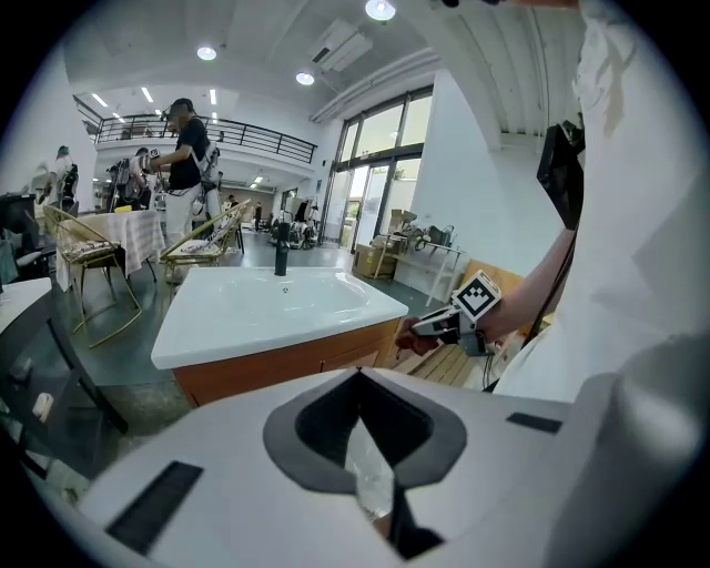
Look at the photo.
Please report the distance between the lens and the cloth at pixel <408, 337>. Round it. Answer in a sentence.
The estimated depth of the cloth at pixel <408, 337> from the camera is 36 centimetres.
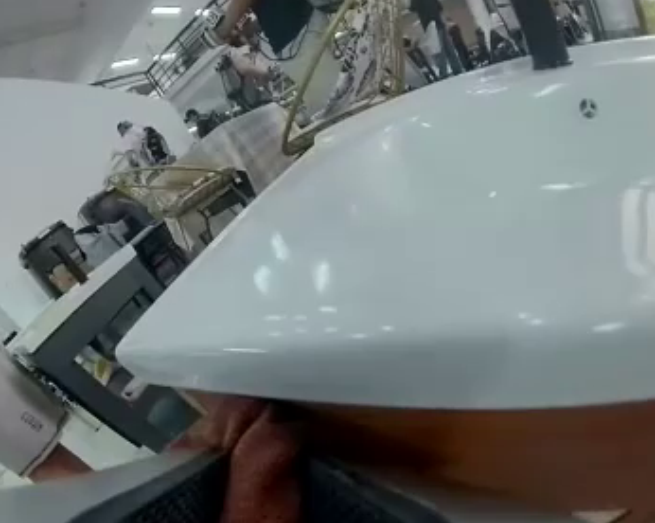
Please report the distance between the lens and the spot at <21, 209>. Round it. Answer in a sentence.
The estimated depth of the spot at <21, 209> from the camera is 183 centimetres.
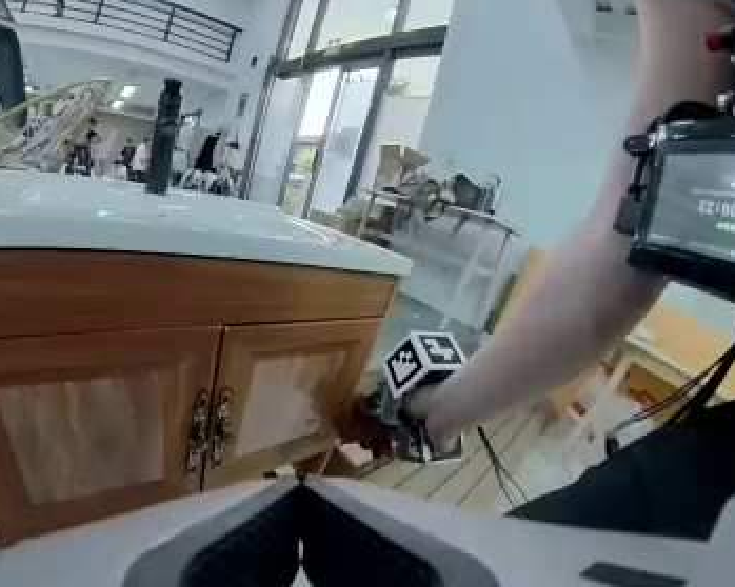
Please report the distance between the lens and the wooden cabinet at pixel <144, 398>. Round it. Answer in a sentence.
The estimated depth of the wooden cabinet at pixel <144, 398> from the camera is 26 centimetres.
